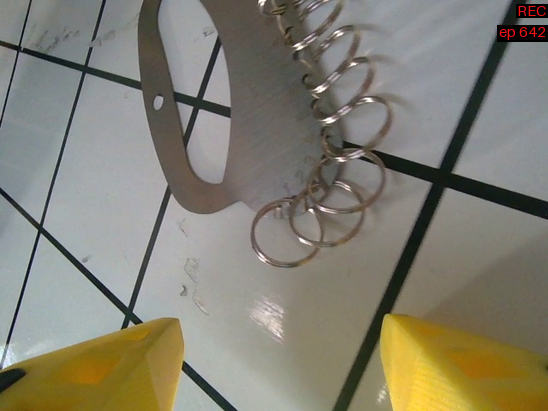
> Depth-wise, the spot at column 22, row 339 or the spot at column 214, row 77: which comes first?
spot at column 214, row 77
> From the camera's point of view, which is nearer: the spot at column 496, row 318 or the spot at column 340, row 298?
spot at column 496, row 318
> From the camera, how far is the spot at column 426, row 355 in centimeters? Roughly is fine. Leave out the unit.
7
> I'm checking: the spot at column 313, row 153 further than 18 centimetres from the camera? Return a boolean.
False
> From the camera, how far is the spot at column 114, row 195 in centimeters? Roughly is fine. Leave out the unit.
17
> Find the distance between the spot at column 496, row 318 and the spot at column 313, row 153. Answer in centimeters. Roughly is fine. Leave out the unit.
7
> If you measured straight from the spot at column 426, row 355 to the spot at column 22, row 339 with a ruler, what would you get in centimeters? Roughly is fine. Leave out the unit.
24
